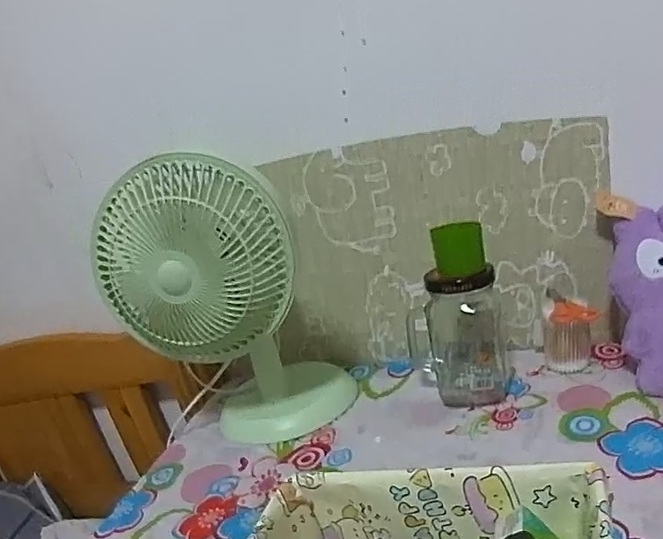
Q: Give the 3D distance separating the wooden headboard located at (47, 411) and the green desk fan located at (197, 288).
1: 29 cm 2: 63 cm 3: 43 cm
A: 2: 63 cm
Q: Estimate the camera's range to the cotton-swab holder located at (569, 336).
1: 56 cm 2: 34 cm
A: 1: 56 cm
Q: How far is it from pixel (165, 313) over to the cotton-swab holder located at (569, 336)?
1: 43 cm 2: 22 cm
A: 1: 43 cm
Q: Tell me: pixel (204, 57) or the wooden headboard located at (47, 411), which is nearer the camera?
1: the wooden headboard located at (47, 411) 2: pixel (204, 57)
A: 2: pixel (204, 57)
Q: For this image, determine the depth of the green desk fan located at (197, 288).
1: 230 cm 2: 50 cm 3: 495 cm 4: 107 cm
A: 2: 50 cm
